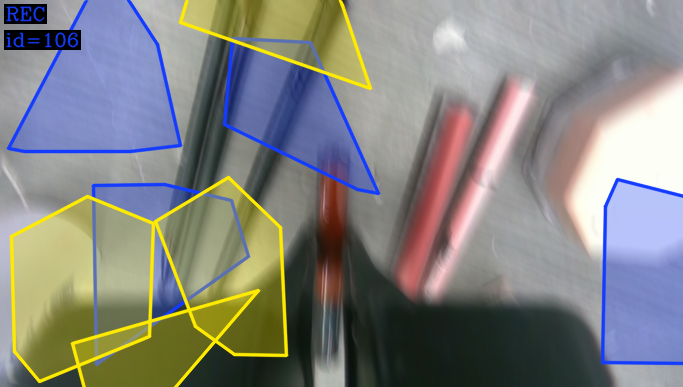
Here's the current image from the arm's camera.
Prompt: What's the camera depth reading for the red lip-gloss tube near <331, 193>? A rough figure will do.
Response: From where the picture was taken, the red lip-gloss tube near <331, 193> is about 0.13 meters away.

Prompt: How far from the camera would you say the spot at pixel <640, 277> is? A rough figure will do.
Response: The distance between the lens and the spot at pixel <640, 277> is 0.17 meters.

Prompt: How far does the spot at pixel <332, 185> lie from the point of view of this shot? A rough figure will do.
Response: From the lens, the spot at pixel <332, 185> is about 0.13 meters away.

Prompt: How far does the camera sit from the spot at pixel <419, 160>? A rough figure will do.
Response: The range from the camera to the spot at pixel <419, 160> is 0.14 meters.

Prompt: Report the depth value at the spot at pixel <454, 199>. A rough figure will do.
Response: The camera sees the spot at pixel <454, 199> at a depth of 0.15 meters.

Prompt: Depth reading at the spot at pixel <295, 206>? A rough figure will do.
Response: From the viewpoint of this photo, the spot at pixel <295, 206> is 0.15 meters away.

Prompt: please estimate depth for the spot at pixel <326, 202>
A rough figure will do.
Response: The camera is separated from the spot at pixel <326, 202> by 0.13 meters.

